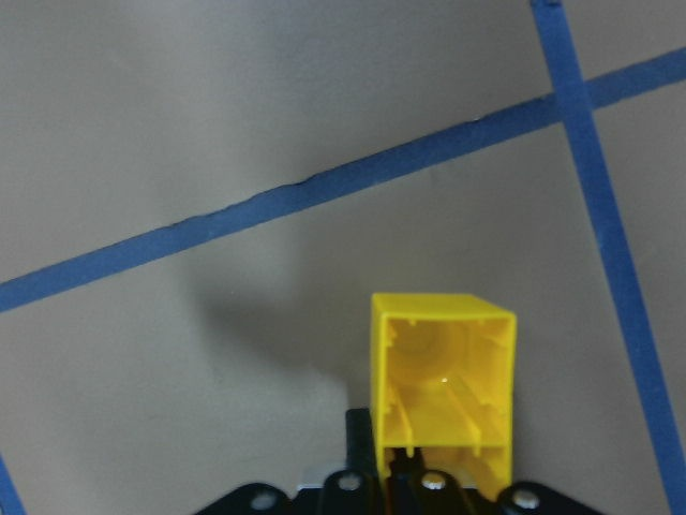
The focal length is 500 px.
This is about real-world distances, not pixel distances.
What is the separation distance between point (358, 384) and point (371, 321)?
2.4cm

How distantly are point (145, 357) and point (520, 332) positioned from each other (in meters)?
0.14

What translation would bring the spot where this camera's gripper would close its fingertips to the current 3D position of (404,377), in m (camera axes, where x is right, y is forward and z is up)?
(0.008, 0.008, 0.018)

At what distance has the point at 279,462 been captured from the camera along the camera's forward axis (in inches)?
7.27

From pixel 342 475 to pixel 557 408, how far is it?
10.3 cm

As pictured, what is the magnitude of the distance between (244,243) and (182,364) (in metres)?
0.05

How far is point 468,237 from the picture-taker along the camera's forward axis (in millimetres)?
175

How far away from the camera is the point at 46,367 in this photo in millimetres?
183

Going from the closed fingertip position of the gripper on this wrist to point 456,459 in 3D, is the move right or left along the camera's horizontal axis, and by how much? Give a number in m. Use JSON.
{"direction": "right", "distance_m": 0.021}

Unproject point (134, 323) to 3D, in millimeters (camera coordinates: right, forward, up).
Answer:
(-77, 180, -23)

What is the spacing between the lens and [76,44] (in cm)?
17.0

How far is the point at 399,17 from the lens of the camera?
16.8 centimetres

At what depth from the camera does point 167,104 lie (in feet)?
0.56

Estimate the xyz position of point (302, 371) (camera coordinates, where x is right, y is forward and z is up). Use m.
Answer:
(-0.016, 0.181, -0.041)

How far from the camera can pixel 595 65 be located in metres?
0.17

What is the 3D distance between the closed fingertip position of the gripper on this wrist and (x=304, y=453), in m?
0.04

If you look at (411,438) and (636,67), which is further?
(636,67)

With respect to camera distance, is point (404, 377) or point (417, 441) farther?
point (404, 377)

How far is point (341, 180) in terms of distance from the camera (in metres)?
0.17

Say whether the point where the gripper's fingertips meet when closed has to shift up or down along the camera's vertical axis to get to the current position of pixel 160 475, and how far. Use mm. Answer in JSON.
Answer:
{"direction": "down", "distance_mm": 24}

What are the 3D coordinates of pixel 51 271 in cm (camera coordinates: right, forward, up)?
(-10.6, 17.9, -0.4)

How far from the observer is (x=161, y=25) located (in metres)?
0.17

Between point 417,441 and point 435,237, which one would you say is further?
point 435,237

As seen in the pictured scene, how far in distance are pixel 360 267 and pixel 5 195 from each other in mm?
129

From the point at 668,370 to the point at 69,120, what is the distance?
9.09 inches
